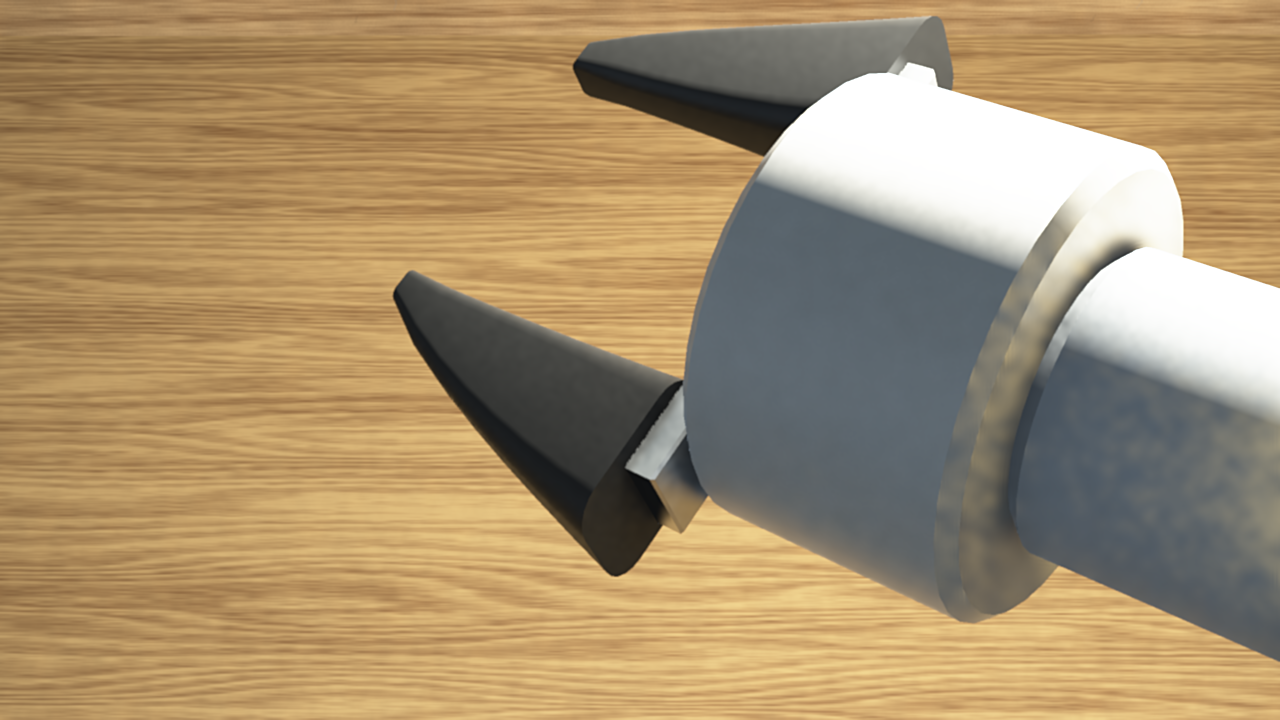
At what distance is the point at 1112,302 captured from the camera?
24.6cm

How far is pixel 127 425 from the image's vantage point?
0.75m

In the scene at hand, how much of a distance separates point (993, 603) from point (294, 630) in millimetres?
470

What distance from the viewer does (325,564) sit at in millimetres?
709

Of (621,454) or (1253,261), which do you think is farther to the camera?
(1253,261)

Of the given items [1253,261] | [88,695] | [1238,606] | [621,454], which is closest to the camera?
[1238,606]

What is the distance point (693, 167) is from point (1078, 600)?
28.4 centimetres

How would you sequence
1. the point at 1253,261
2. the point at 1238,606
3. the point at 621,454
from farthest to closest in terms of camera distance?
the point at 1253,261
the point at 621,454
the point at 1238,606

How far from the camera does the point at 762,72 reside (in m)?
0.32

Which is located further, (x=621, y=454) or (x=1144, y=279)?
(x=621, y=454)

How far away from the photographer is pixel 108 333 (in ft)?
2.57

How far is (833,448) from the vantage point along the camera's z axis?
0.821 feet

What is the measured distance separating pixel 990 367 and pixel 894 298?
0.056 feet

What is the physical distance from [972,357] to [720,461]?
0.05 meters

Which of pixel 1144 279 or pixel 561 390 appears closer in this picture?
pixel 1144 279

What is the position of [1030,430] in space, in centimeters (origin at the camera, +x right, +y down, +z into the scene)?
(5.6, 1.0, 24.6)

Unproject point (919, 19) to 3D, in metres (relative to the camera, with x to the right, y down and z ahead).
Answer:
(0.050, -0.061, 0.306)

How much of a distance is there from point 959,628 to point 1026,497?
0.45 meters

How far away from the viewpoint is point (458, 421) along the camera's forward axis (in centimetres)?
75.0

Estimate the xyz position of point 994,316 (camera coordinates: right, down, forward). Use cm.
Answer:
(4.9, -0.6, 23.5)

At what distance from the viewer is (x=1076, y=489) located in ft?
0.80

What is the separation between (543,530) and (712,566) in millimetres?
72

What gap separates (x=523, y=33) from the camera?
89.4 cm
